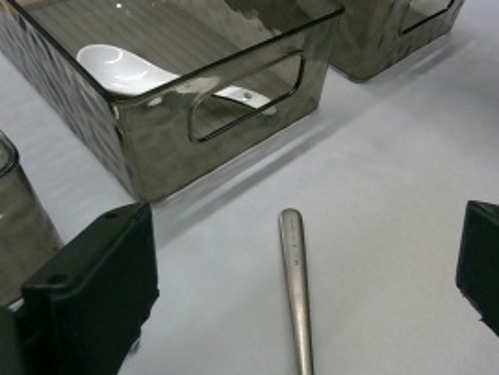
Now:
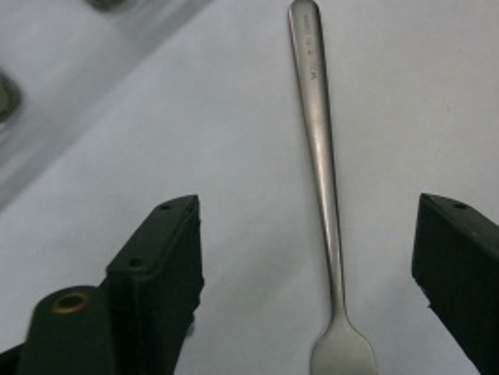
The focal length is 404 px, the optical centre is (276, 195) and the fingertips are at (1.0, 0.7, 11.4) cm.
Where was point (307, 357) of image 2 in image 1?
out of view
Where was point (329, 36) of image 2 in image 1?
[309, 234]
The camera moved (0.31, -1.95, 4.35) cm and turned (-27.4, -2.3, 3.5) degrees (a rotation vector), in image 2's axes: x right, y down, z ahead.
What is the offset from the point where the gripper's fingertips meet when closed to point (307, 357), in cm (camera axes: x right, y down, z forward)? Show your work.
Same point in image 1: out of view, so can't triangulate
Depth by eye ≈ 14.3 cm
Right of the camera = (x - centre x) * depth / focal length = (307 - 276) * 14.3 / 404 = 1.1 cm
Down from the camera = (y - centre y) * depth / focal length = (357 - 195) * 14.3 / 404 = 5.7 cm
Offset = (right, down, depth) - fingertips = (1.1, 5.7, 14.3) - (1.0, 0.7, 11.4) = (0.1, 5.0, 2.9) cm
Between the fingers? no
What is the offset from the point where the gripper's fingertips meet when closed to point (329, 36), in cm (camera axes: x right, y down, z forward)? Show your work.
Same point in image 1: (309, 234)
Lens distortion: small
Without the rotation = (309, 234) rotated by (27.4, 2.3, -3.5) degrees = (325, 30)
Parallax in y = 30 - 36 = -6 px, too small to triangulate
Depth by eye ≈ 16.9 cm
Right of the camera = (x - centre x) * depth / focal length = (329 - 276) * 16.9 / 404 = 2.2 cm
Down from the camera = (y - centre y) * depth / focal length = (36 - 195) * 16.9 / 404 = -6.7 cm
Offset = (right, down, depth) - fingertips = (2.2, -6.7, 16.9) - (1.0, 0.7, 11.4) = (1.2, -7.4, 5.5) cm
Between the fingers? no
